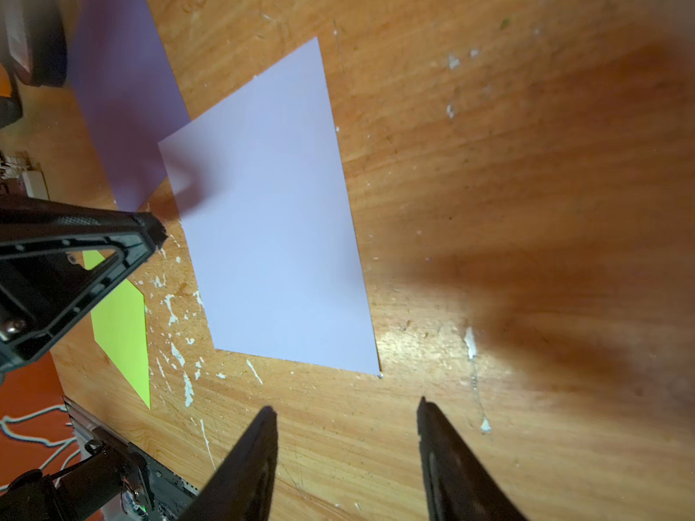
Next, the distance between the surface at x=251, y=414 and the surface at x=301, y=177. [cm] 17.1 centimetres
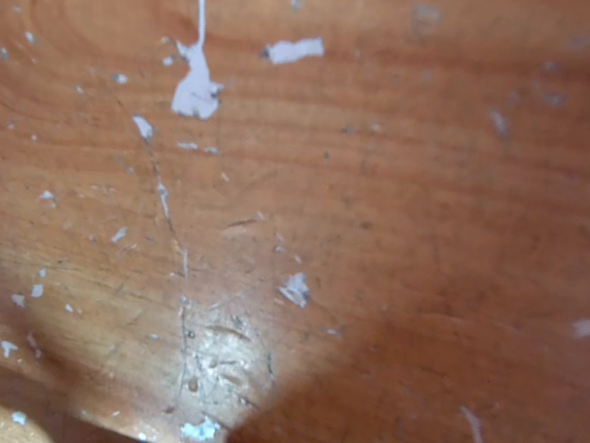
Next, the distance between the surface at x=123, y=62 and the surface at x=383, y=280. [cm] 6.9 centimetres
